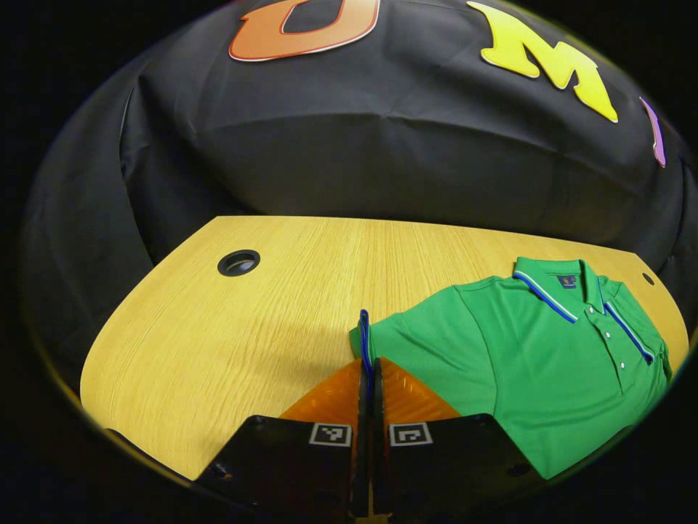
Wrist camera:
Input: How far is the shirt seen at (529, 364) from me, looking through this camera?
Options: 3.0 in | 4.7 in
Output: 4.7 in
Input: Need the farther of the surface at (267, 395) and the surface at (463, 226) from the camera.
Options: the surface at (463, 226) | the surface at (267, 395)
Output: the surface at (463, 226)
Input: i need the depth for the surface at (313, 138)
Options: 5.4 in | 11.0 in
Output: 11.0 in
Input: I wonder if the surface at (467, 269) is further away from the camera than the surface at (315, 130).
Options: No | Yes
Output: No
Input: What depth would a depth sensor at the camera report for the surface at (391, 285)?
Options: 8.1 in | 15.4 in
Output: 8.1 in
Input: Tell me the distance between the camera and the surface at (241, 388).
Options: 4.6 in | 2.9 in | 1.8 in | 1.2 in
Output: 4.6 in
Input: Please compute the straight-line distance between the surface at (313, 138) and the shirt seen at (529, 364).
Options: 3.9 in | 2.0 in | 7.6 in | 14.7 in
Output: 14.7 in
